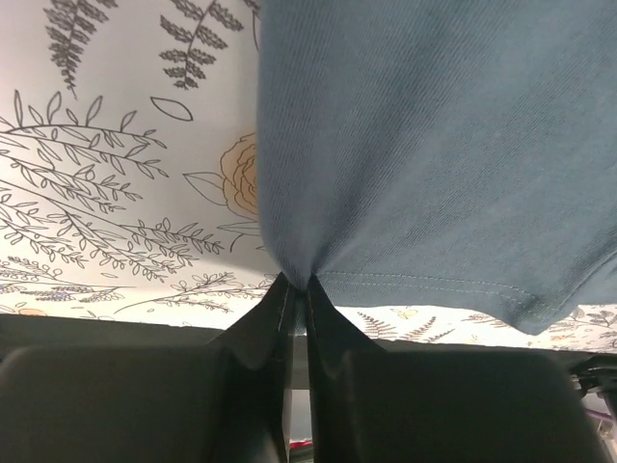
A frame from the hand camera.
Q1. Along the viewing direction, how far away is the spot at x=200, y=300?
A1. 16.2 centimeters

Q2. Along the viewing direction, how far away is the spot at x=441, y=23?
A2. 7.0 centimeters

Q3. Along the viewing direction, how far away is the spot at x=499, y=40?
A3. 7.3 centimeters

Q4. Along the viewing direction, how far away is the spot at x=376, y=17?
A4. 6.9 centimeters

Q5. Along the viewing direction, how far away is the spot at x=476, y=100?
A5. 8.5 centimeters

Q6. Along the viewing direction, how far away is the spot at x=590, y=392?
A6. 36.1 centimeters

